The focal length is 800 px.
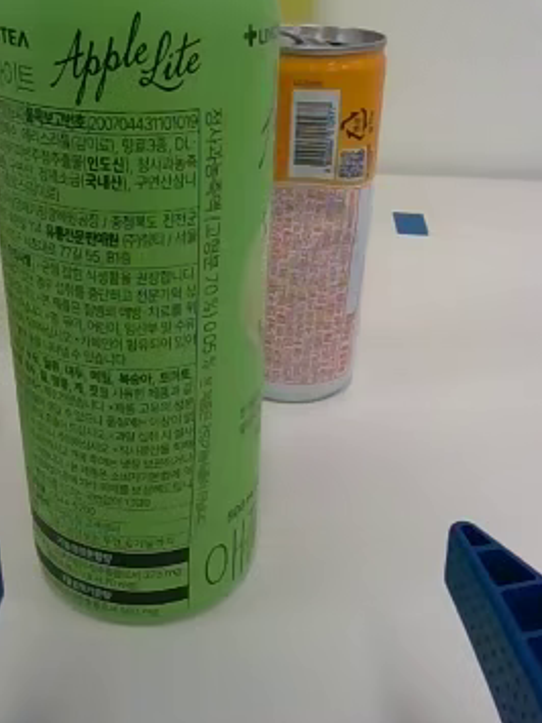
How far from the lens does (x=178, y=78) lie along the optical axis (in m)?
0.14

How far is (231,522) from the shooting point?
0.685 ft

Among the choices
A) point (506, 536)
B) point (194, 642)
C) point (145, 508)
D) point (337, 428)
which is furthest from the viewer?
point (337, 428)

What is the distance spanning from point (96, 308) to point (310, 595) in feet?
0.37

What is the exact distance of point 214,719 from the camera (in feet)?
0.63

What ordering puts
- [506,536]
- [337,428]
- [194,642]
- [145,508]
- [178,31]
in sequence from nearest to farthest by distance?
[178,31], [145,508], [194,642], [506,536], [337,428]

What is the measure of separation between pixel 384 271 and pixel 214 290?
0.886 feet

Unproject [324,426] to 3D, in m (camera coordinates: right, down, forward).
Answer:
(0.020, 0.024, 0.301)

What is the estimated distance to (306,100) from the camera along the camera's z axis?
0.25 metres

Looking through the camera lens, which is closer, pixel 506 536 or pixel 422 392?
pixel 506 536

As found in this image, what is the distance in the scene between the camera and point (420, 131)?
570 millimetres

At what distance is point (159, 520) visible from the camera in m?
0.19

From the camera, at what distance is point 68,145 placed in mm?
146

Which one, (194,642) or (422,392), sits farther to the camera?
(422,392)

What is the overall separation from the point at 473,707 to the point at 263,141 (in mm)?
144

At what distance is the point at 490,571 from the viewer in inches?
5.44

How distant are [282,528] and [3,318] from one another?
0.18m

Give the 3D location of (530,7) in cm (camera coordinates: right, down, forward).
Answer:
(17.2, -23.6, 52.6)

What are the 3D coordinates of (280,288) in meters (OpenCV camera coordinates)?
(0.003, -0.026, 0.287)

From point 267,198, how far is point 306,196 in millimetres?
97

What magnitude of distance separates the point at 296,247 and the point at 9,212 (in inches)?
5.23

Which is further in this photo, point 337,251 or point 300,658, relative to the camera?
point 337,251

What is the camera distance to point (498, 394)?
0.33 metres
